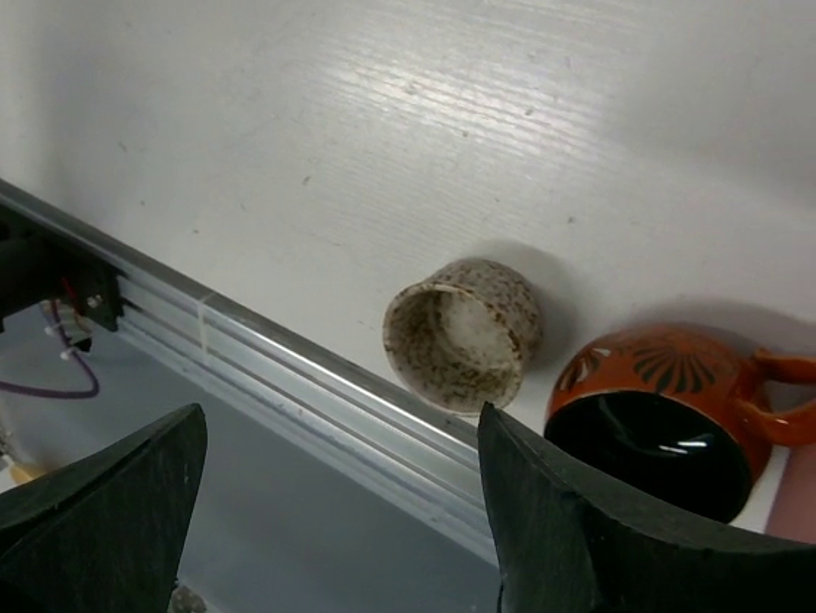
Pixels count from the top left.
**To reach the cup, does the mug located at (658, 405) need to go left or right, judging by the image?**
Left.

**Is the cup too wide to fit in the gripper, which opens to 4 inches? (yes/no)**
No.

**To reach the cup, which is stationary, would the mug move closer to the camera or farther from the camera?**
Farther.

